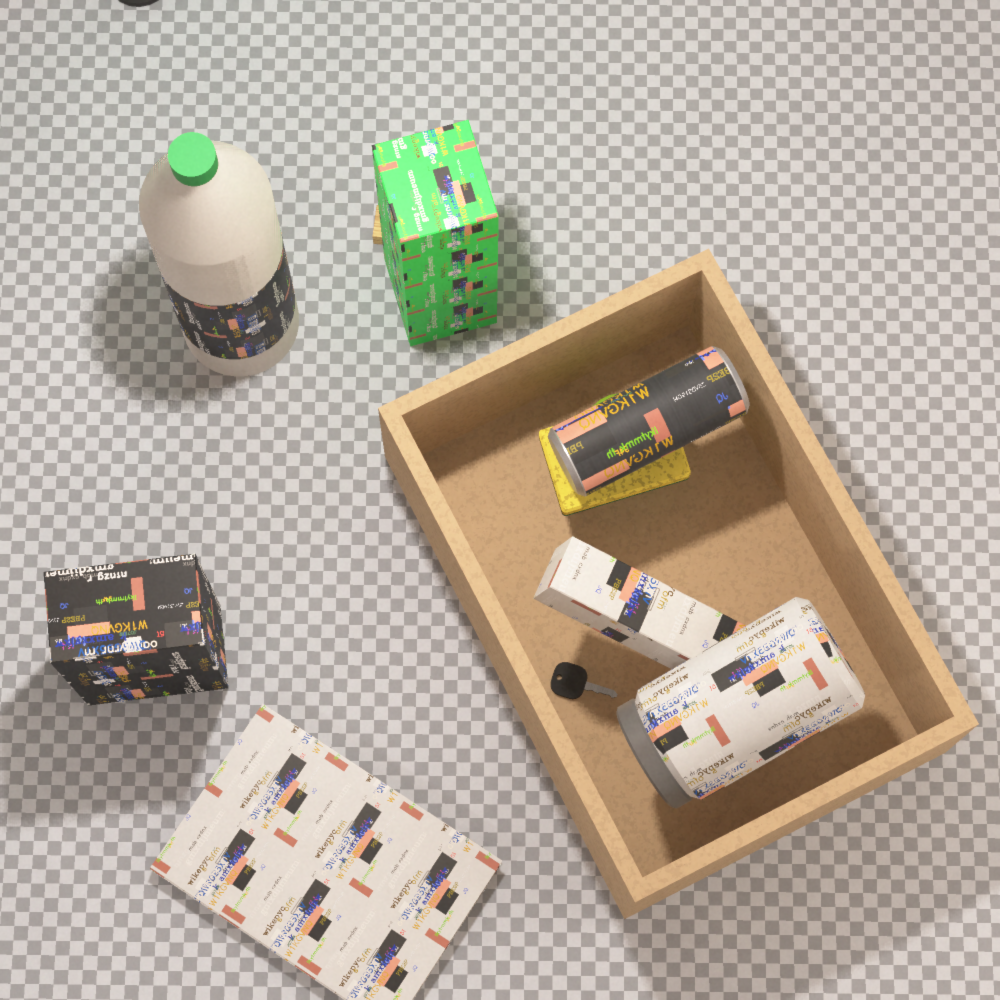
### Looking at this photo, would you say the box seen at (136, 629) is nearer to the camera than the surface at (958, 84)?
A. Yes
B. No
A

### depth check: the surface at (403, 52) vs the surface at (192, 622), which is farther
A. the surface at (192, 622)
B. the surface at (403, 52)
B

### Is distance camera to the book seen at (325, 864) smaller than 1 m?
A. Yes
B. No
B

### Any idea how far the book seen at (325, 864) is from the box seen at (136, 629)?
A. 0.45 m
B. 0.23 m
B

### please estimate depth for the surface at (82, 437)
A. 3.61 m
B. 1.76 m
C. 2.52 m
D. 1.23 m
B

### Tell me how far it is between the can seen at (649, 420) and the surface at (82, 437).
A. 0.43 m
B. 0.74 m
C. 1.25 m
A

